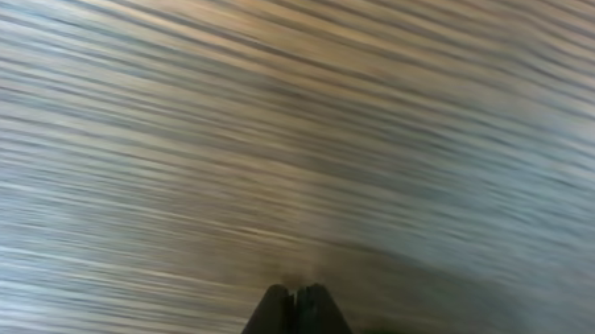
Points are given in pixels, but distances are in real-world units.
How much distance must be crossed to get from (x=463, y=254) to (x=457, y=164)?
0.02 m

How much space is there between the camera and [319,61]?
90 mm

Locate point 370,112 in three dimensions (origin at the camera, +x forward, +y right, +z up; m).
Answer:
(0.095, 0.016, 0.012)

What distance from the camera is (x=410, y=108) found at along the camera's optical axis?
0.10 m

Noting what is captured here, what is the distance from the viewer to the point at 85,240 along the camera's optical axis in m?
0.10

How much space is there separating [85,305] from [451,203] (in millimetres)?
89

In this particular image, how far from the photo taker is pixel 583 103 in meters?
0.10

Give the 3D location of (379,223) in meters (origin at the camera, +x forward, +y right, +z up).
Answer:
(0.103, 0.020, -0.014)

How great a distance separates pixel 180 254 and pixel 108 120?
33 mm

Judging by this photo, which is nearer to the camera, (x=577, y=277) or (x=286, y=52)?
(x=286, y=52)

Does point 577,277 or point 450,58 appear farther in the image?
point 577,277

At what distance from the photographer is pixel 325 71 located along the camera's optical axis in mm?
91

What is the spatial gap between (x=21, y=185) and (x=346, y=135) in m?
0.07

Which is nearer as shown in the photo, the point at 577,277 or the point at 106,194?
the point at 106,194

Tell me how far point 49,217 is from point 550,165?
4.60 inches

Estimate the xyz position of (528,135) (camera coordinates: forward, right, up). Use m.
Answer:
(0.101, 0.055, 0.008)

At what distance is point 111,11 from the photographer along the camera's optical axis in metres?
0.08

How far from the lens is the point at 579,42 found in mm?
96

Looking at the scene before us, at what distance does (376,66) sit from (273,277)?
0.179 ft

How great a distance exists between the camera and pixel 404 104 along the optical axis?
9.5 cm

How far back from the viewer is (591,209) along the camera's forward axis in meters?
0.11
